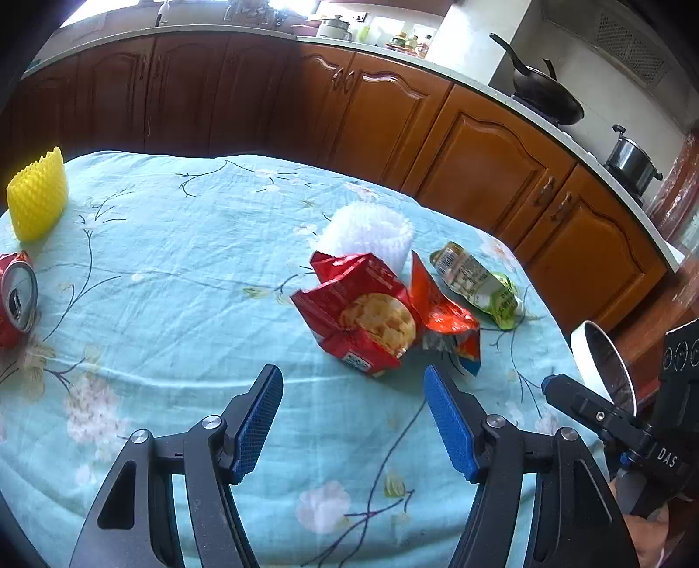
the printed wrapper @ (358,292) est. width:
2.6 inches
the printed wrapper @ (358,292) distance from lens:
6.7 inches
